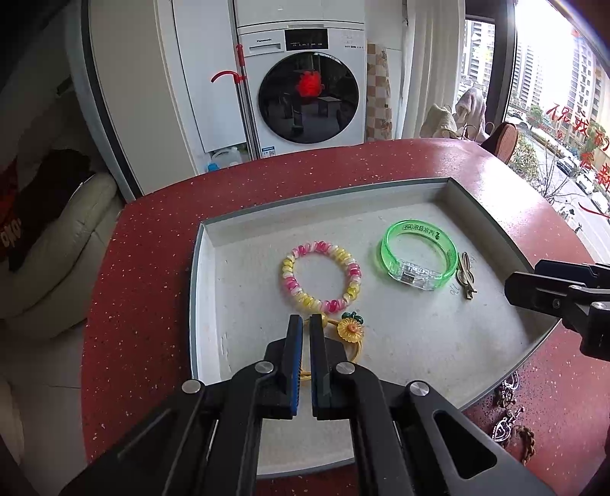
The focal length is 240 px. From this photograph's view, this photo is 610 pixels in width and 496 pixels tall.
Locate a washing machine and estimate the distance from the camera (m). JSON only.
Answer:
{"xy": [305, 88], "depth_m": 0.873}

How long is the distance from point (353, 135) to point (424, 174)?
977mm

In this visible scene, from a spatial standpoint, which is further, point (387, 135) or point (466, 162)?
point (387, 135)

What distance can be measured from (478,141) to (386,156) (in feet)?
2.160

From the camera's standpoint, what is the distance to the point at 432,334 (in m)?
0.162

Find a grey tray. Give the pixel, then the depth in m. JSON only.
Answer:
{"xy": [206, 305], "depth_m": 0.172}

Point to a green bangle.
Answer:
[417,253]

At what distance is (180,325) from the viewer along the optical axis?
0.609 ft

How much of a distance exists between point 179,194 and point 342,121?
1023 millimetres

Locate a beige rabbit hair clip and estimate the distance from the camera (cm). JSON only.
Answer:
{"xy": [466, 276], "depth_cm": 19.0}

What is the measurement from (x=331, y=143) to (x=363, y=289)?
3.750ft

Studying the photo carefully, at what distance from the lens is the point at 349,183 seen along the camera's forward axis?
0.299m

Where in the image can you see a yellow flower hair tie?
[349, 330]

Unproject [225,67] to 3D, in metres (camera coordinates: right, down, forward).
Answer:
(-0.355, -0.839, 0.719)

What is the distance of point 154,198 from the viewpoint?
324mm

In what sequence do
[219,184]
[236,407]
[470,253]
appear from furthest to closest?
[219,184]
[470,253]
[236,407]

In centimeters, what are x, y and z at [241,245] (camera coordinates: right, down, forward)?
(-6.7, -1.6, 23.4)

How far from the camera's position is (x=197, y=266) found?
7.03 inches

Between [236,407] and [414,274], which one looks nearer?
[236,407]

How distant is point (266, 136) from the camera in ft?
3.349

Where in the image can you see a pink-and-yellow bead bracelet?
(322, 276)

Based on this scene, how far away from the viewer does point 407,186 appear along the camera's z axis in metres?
0.238

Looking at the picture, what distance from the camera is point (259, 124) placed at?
37.81 inches
